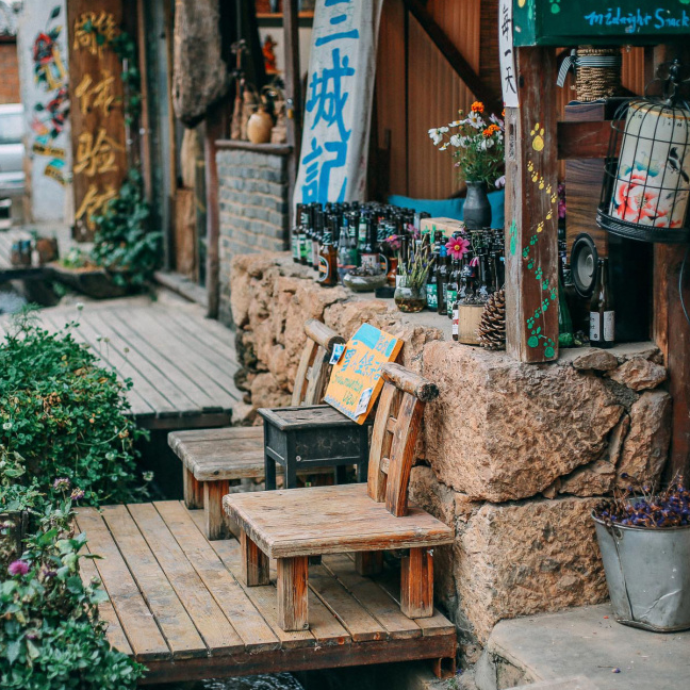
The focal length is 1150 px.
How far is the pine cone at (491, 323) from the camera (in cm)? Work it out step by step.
Opposite edges: (499, 289), (499, 350)
Real span ~ 21.8 cm
Span in the image = 350 - 289 = 61 px
Distance = focal length * real span / span in the image = 1150 * 21.8 / 61 = 411.0 cm
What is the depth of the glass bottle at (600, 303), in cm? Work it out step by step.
Opposite edges: (601, 258), (601, 348)
Real span ~ 32.1 cm
Span in the image = 348 - 258 = 90 px
Distance = focal length * real span / span in the image = 1150 * 32.1 / 90 = 410.2 cm
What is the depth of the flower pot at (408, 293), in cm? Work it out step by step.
Opposite edges: (405, 275), (405, 312)
Real span ~ 15.6 cm
Span in the image = 312 - 275 = 37 px
Distance = focal length * real span / span in the image = 1150 * 15.6 / 37 = 484.9 cm
